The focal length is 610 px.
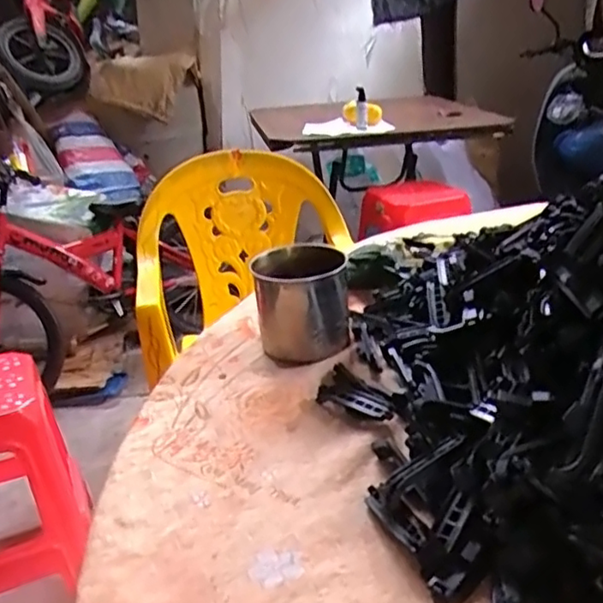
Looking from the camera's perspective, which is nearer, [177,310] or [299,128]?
[177,310]

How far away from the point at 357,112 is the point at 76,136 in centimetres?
118.5

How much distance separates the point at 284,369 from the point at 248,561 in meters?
0.226

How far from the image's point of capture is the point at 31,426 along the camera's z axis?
1.134 m

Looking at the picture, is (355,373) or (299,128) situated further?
(299,128)

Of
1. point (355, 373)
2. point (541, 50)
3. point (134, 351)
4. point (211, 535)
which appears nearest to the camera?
point (211, 535)

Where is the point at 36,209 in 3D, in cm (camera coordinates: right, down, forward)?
(-84.2, -29.2, 195.0)

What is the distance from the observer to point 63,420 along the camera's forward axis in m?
1.899

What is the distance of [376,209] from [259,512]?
1.770m

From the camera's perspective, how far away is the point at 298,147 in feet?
7.753

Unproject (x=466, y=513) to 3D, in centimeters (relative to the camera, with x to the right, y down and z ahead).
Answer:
(10.1, 13.0, 37.6)

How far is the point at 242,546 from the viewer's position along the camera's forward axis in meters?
0.393

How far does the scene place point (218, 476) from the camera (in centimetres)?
45.8

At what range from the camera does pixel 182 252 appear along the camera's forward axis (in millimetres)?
2420

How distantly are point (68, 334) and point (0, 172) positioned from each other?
625mm

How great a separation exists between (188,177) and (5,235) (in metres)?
0.635

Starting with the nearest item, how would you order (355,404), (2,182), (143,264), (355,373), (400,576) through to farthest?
1. (400,576)
2. (355,404)
3. (355,373)
4. (143,264)
5. (2,182)

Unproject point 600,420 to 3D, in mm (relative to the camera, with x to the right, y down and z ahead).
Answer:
(168, 67, 345)

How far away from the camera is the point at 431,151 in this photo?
9.071 feet

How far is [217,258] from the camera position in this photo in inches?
70.81

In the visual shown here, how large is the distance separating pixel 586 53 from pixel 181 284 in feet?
6.250

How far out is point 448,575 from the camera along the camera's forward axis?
35.3 centimetres

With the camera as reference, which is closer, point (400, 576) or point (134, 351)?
point (400, 576)
